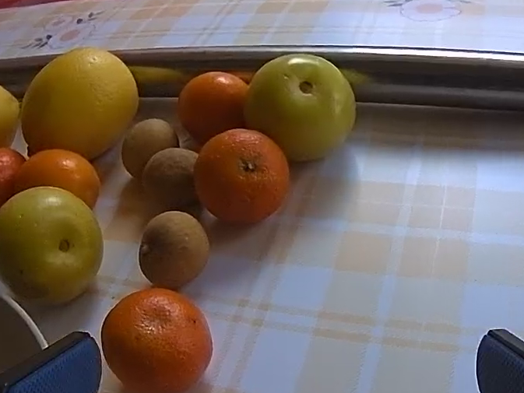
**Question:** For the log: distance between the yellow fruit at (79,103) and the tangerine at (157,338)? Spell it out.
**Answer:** Six inches.

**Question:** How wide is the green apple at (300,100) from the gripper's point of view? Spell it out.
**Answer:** Two inches.

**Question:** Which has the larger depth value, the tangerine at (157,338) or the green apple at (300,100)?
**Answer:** The green apple.

